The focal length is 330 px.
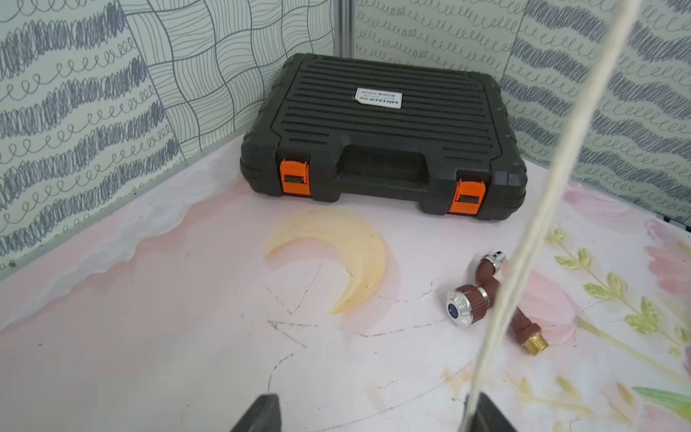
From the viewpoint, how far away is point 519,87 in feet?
1.816

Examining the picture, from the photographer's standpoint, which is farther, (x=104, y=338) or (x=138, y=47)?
(x=138, y=47)

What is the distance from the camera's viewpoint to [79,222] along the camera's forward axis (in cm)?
46.7

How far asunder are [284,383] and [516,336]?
24.7 cm

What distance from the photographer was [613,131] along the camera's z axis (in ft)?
1.628

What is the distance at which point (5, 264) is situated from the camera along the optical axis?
0.423 m

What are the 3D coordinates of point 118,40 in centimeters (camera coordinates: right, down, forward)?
(-26.3, -19.1, 41.2)

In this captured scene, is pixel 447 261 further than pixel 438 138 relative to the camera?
No

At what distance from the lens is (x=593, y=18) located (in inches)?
17.38

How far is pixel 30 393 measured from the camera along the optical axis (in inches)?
12.46

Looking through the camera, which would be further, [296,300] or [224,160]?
[224,160]

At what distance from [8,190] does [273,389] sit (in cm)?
36.1

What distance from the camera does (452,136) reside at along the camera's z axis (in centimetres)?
43.9

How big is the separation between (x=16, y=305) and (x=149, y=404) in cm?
19.6

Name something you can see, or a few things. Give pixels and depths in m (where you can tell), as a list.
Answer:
- cord (552, 184)
- case (391, 130): 0.447 m

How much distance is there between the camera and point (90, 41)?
39.2cm

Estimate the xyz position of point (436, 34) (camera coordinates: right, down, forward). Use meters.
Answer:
(0.169, -0.311, 0.600)

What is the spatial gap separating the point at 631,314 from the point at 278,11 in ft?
2.149
